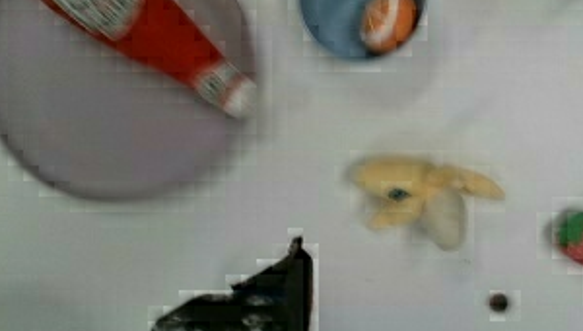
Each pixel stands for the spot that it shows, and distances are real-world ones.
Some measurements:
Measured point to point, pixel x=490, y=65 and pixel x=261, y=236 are 27 cm apart.
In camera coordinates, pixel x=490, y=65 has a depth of 55 cm.
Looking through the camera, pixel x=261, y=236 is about 55 cm away.
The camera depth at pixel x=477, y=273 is 54 cm.
